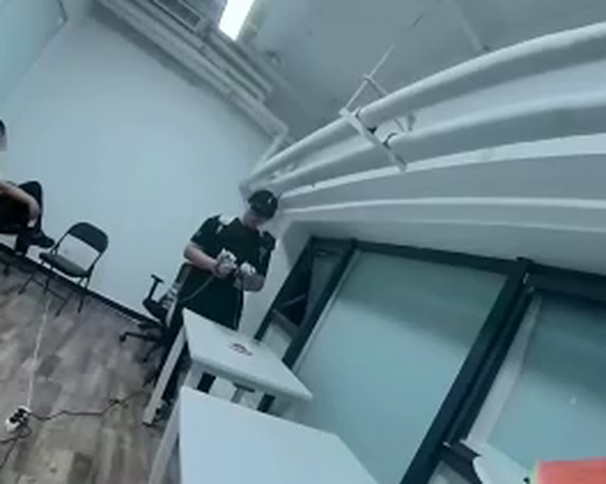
### Estimate the camera's range to the spot at pixel (184, 462). Tell me briefly.
The spot at pixel (184, 462) sits 0.652 m from the camera.

### Estimate depth: the spot at pixel (439, 17). Tell me briefly.
Relative to the camera, the spot at pixel (439, 17) sits at a depth of 2.074 m.

### quick q: the spot at pixel (540, 191) under 0.9 m from the cam?
Nope

